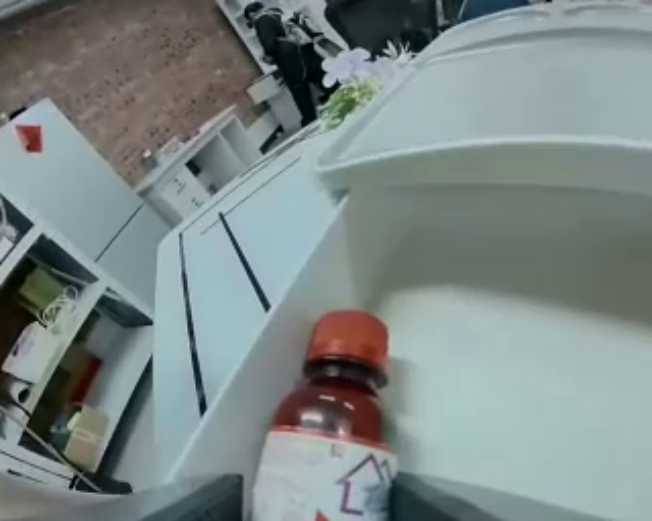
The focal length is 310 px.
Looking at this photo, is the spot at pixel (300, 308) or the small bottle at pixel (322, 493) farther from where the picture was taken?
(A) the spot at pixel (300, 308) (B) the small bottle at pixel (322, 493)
A
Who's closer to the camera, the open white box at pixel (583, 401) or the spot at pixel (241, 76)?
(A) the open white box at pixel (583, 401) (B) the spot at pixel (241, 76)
A
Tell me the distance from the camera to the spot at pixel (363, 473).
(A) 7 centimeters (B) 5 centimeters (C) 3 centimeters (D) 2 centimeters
A
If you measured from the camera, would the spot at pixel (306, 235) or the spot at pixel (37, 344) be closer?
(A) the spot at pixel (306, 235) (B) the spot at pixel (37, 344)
A
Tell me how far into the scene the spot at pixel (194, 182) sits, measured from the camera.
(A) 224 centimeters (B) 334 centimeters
A
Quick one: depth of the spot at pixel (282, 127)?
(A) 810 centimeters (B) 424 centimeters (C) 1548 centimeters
B
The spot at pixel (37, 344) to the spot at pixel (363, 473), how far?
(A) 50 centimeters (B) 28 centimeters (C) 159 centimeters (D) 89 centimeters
C
